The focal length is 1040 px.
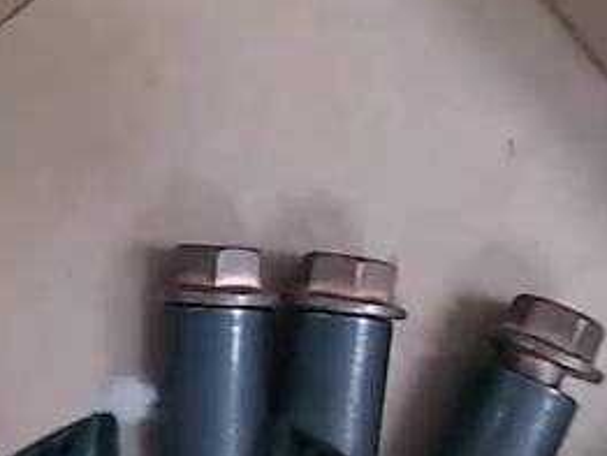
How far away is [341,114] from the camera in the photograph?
19.0 centimetres

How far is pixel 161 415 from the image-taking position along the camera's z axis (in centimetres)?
17.2

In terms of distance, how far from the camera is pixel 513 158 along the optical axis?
19.6 cm

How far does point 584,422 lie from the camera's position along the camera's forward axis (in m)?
0.197

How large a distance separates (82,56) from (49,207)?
0.088ft

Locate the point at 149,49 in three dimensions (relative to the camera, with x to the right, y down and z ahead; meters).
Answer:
(-0.027, -0.031, 0.183)

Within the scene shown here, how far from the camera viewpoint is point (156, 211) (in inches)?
7.20

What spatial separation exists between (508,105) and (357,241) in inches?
1.46

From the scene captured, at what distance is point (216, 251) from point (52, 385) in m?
0.039

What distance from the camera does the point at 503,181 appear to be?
19.6 centimetres

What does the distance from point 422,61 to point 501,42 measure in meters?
0.015

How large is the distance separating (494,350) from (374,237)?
0.029 metres

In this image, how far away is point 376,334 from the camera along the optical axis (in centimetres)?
17.2

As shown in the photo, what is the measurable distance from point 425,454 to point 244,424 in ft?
0.127

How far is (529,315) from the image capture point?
17.9 cm

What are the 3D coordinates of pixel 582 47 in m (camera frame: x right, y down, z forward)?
(0.050, -0.033, 0.199)

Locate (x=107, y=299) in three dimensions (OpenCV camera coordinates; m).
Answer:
(-0.034, 0.013, 0.180)

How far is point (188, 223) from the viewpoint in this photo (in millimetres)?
184
